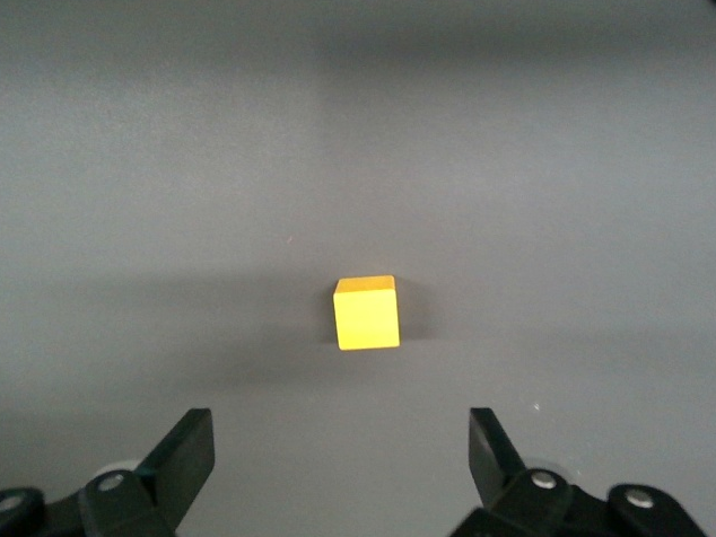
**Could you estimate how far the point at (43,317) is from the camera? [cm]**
~42.2 cm

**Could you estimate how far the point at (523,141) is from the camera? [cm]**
~37.2 cm

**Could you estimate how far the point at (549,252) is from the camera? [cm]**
~38.9 cm

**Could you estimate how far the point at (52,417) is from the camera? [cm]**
~44.4 cm

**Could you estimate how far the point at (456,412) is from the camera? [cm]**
~42.4 cm

